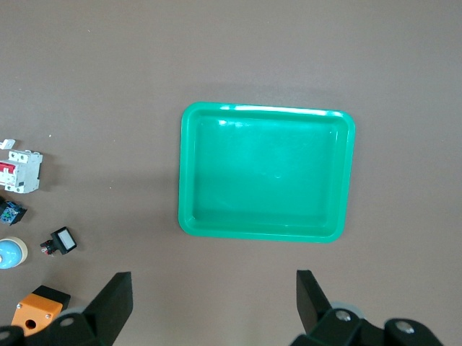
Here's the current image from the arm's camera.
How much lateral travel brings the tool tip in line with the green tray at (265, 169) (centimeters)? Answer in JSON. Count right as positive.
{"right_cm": 8.1}
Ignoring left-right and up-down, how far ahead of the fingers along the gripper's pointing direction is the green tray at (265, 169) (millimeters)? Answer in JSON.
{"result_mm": 411}
